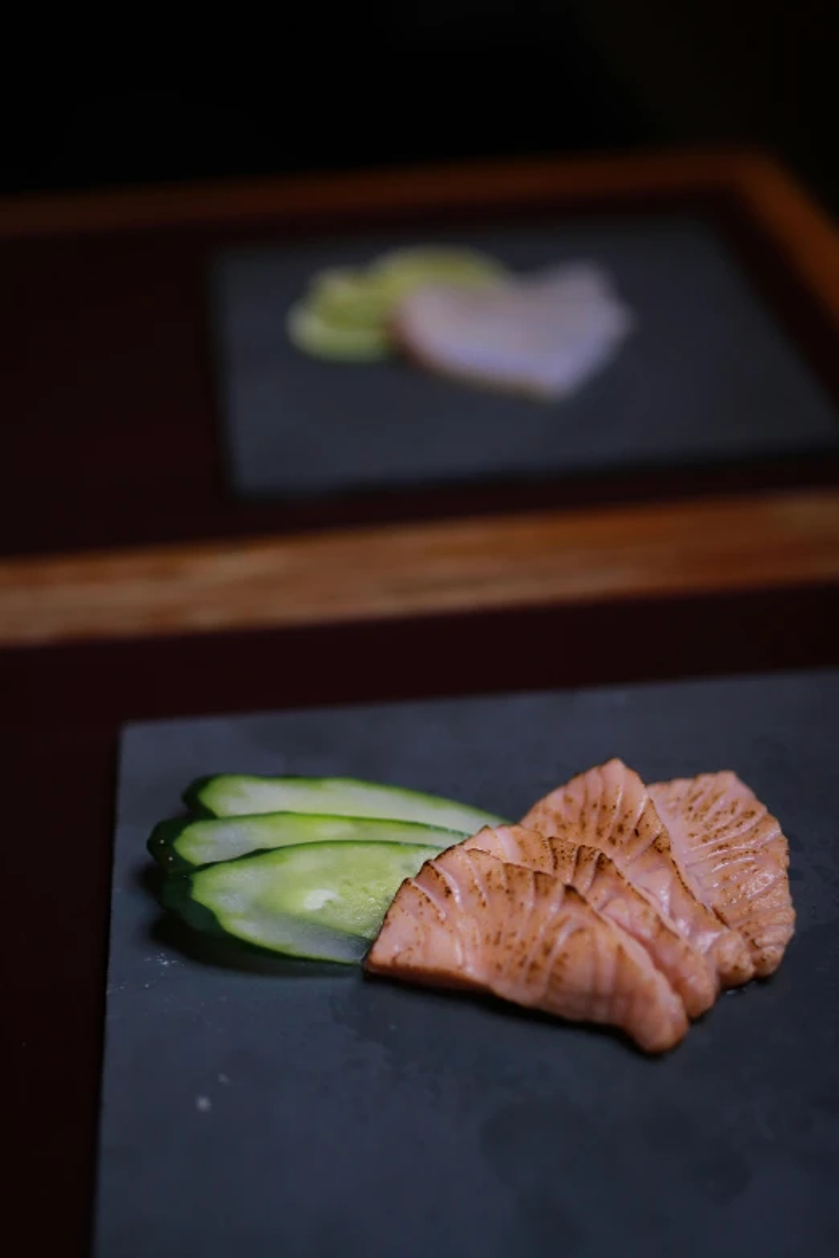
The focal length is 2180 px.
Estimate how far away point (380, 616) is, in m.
0.576
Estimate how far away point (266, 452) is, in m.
0.648
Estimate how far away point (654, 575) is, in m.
0.587
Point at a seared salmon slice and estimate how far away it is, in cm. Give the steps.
Location: (523, 945)
Edges: (394, 900), (683, 1006)
Size in pixels = √((683 − 394)² + (1006 − 900)²) = 308 px
Real size ≈ 6.3 cm
Depth = focal length × real size / size in pixels = 2180 × 6.3 / 308 = 44.6 cm
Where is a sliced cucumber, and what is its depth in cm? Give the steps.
Location: (280, 833)
Edges: (148, 842), (463, 833)
Size in pixels = √((463 − 148)² + (842 − 833)²) = 315 px
Real size ≈ 6.9 cm
Depth = focal length × real size / size in pixels = 2180 × 6.9 / 315 = 47.8 cm
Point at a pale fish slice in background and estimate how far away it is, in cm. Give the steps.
Location: (518, 330)
Edges: (396, 336), (630, 326)
Size in pixels = √((630 − 396)² + (336 − 326)²) = 234 px
Real size ≈ 7.4 cm
Depth = focal length × real size / size in pixels = 2180 × 7.4 / 234 = 68.9 cm
